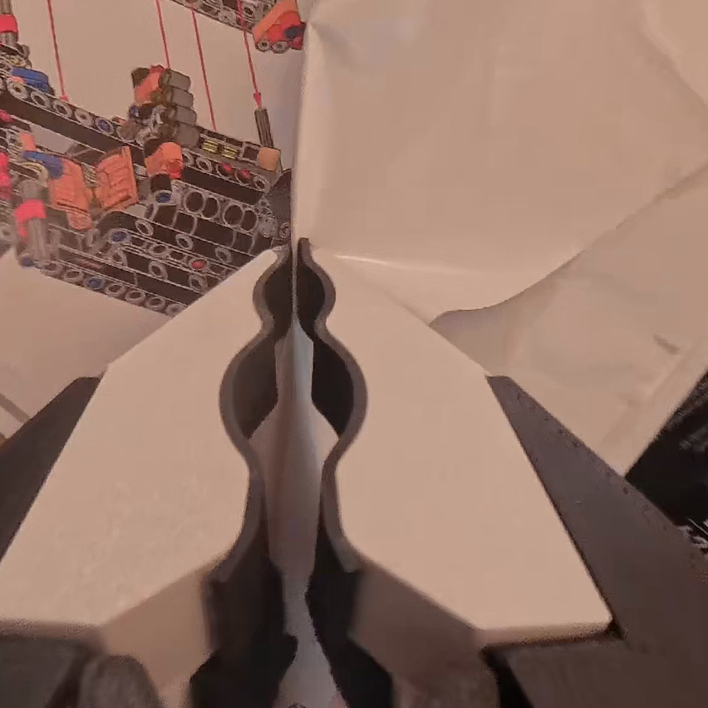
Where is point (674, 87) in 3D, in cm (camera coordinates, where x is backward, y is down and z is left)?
(-15.2, -6.0, -7.0)

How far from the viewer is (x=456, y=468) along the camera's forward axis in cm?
8.3

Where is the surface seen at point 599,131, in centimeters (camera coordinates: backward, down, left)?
(-15.2, -5.0, -5.4)

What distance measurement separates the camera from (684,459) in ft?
0.85

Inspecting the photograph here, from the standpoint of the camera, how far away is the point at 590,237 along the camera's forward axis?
0.15m

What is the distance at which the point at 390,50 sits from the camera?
0.15 metres

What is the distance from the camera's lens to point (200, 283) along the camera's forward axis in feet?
0.51

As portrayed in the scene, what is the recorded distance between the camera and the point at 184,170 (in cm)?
15.7

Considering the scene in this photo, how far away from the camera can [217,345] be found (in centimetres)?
9.9

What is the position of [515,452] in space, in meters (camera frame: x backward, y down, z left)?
(-0.086, 0.012, -0.019)

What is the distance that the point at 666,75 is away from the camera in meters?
0.15

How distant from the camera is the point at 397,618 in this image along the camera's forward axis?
2.82 inches
